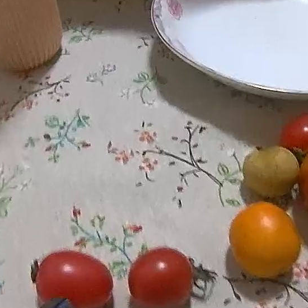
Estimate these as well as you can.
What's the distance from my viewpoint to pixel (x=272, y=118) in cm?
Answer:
25.2 cm.
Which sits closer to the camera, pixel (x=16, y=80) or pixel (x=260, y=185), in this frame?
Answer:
Pixel (x=260, y=185).
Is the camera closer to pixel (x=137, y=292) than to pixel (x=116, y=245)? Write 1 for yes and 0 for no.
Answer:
1
